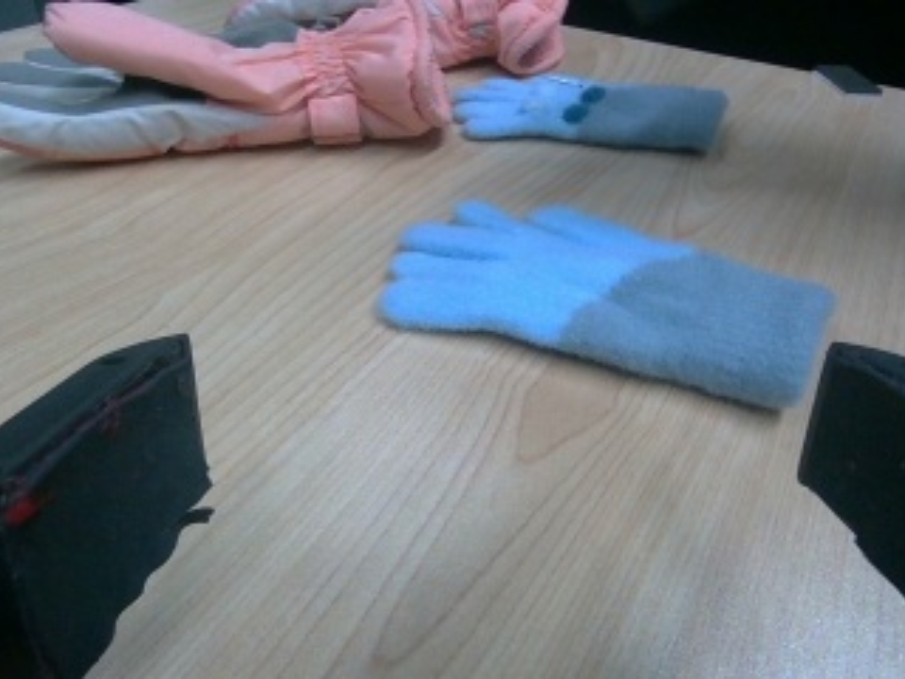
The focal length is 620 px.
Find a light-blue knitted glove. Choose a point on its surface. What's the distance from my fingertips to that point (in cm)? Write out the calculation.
Where the fingertips would meet: pixel (496, 380), depth ≈ 11.4 cm
Light-blue knitted glove: pixel (620, 298), depth ≈ 18.8 cm
Ahead = object depth - fingertip depth = 18.8 - 11.4 = 7.4 cm
Right of the fingertips ≈ 4.4 cm
Down from the fingertips ≈ -2.0 cm
Total distance = sqrt(ahead^2 + right^2 + down^2) = sqrt(7.4^2 + 4.4^2 + (-2.0)^2) = 8.8 cm
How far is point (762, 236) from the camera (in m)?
0.238
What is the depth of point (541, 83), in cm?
33.4
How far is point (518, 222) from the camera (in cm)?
22.9
